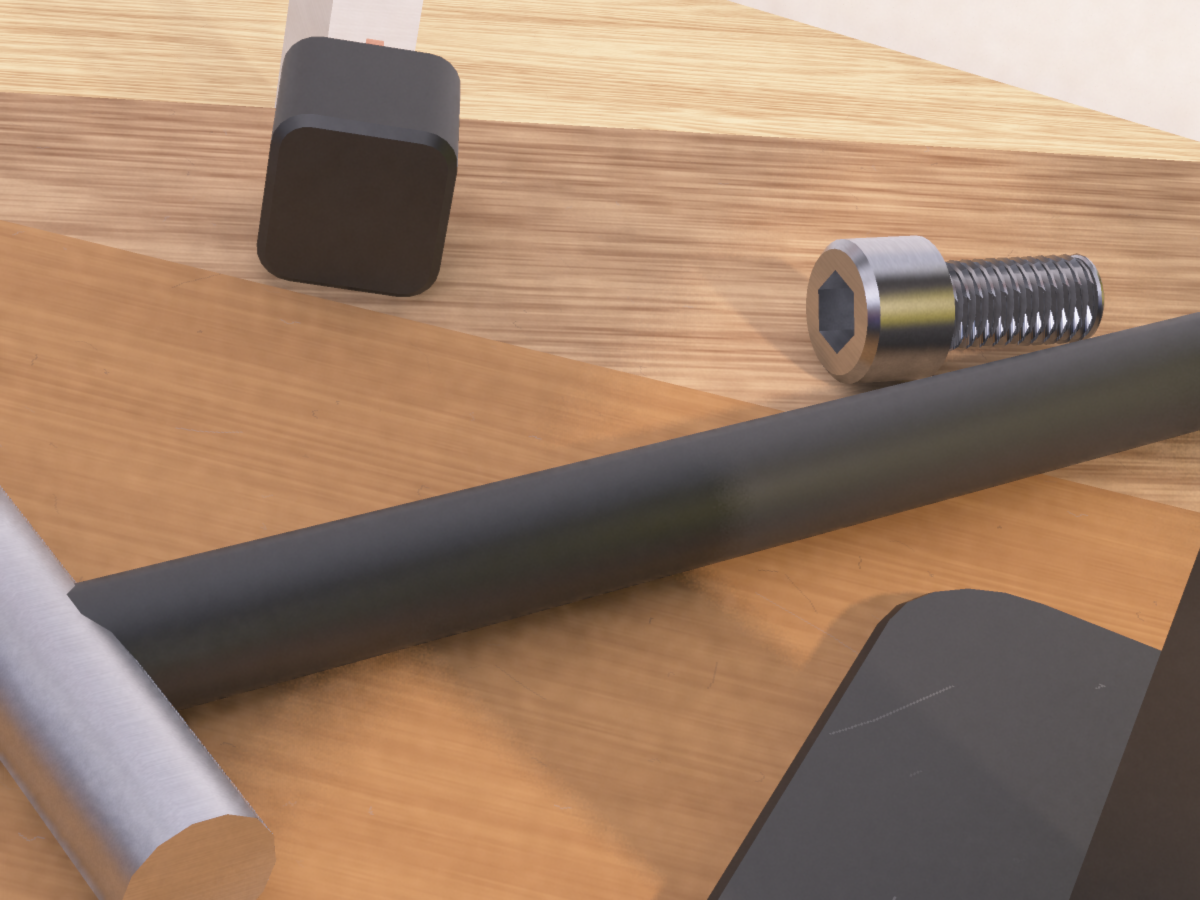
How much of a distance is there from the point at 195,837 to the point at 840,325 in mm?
238

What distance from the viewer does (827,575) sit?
559 millimetres

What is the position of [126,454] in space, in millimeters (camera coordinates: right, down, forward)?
(-90, 1, 550)

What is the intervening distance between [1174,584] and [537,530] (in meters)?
0.143

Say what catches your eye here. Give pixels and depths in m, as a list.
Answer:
- bolt (939, 306): 0.607 m

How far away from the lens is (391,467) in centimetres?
56.2

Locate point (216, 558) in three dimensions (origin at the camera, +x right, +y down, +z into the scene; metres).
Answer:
(-0.065, 0.018, 0.486)

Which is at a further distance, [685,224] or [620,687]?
[685,224]

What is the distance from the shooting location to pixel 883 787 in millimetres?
493

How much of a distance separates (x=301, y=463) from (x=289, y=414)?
17mm

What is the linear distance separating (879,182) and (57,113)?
0.197m

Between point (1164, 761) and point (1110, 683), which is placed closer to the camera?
point (1164, 761)

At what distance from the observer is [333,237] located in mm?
605

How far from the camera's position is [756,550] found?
55.3 centimetres

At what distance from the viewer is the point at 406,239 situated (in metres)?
0.606

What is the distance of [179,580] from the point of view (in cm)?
47.9

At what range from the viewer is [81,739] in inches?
17.48

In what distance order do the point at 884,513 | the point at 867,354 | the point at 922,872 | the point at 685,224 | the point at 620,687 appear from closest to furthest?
1. the point at 922,872
2. the point at 620,687
3. the point at 884,513
4. the point at 867,354
5. the point at 685,224
